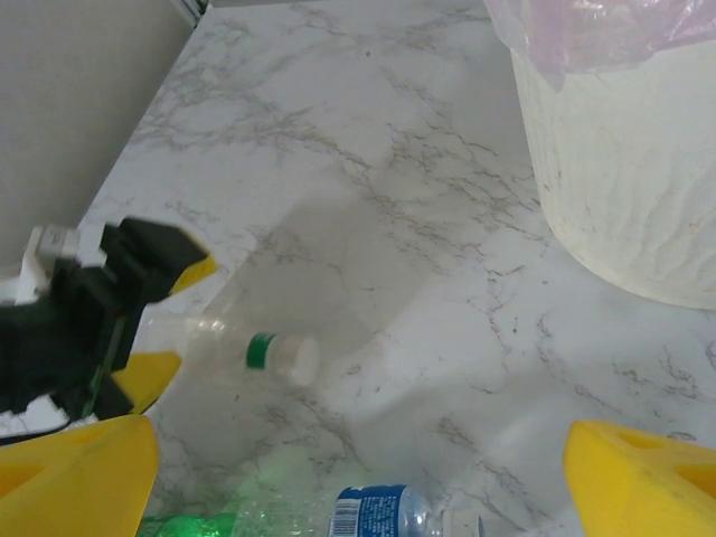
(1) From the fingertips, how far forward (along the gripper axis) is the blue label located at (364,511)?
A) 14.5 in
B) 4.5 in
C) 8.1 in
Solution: B
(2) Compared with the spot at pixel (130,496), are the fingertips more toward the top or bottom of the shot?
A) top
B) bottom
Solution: A
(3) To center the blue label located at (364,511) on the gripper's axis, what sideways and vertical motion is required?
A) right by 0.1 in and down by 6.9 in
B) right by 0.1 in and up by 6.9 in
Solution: A
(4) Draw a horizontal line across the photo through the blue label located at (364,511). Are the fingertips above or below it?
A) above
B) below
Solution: A
